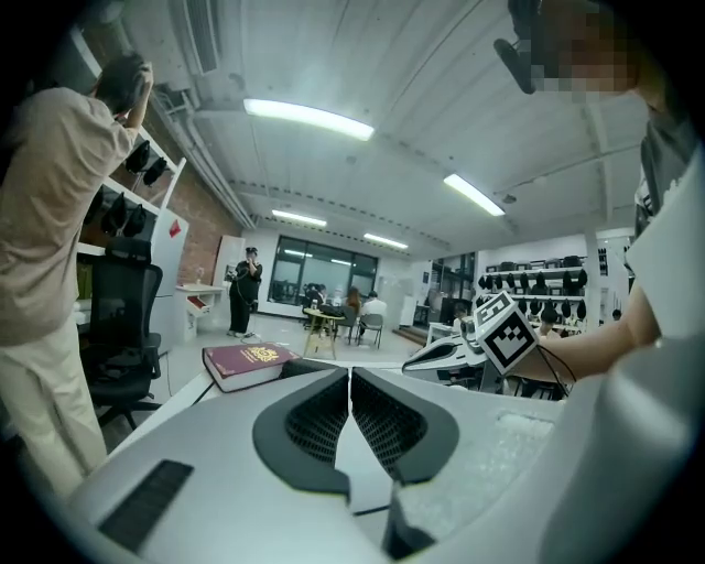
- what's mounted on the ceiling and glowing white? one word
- lights
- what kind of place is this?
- an indoor workspace or lab
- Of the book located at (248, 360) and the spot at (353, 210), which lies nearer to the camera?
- The book located at (248, 360)
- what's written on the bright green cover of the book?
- the cover isn't green, it's dark red with gold lettering
